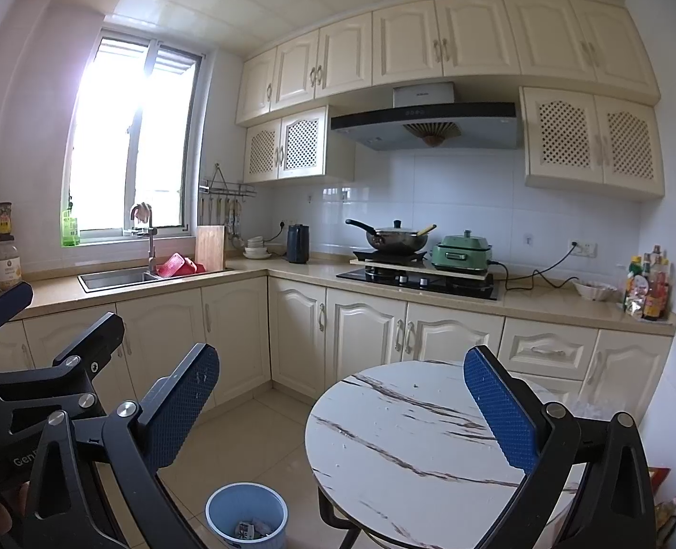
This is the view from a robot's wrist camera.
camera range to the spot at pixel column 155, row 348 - 104.2 centimetres
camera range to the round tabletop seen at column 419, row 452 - 41.2 centimetres
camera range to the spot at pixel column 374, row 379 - 65.6 centimetres
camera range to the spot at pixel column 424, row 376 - 67.3 centimetres
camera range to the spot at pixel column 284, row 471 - 106.2 centimetres
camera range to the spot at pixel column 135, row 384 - 95.5 centimetres
